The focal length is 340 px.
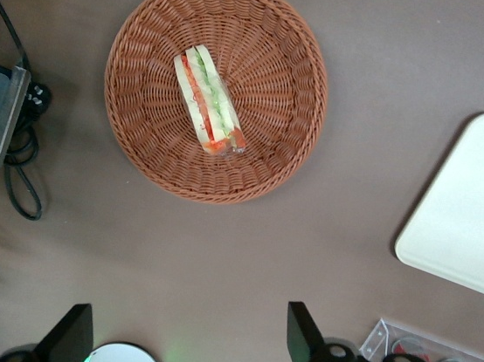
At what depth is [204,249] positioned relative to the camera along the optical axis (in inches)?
22.93

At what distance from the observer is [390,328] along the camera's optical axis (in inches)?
24.44

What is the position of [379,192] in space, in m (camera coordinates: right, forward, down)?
(0.217, 0.535, 0.018)

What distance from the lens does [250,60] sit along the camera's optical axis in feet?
1.507

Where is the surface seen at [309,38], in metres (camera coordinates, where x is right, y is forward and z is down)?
(0.083, 0.411, -0.174)

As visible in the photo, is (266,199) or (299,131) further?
(266,199)

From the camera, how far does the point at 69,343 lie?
11.9 cm

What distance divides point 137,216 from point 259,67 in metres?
0.311

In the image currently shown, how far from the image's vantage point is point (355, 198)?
54.0cm

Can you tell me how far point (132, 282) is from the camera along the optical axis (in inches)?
24.06

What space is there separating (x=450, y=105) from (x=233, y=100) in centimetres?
31.2

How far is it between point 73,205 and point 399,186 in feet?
1.746

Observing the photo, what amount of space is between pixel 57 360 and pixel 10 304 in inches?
26.58

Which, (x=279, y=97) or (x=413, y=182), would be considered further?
(x=413, y=182)

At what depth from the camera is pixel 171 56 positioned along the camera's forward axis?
1.513ft

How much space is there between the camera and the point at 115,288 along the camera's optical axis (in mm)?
617
